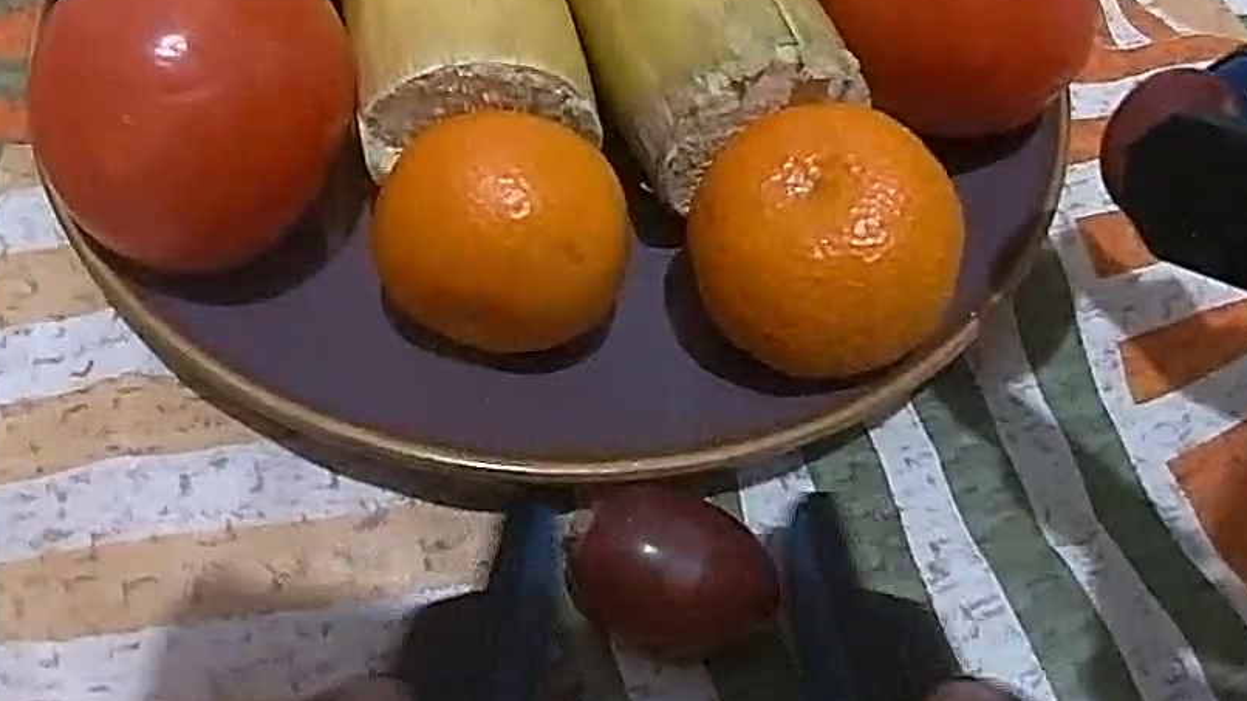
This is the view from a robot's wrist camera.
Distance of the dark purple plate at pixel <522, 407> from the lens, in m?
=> 0.121
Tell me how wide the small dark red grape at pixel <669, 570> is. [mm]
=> 26
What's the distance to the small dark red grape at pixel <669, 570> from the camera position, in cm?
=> 10.9
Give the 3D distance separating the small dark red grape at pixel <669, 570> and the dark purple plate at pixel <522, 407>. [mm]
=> 29
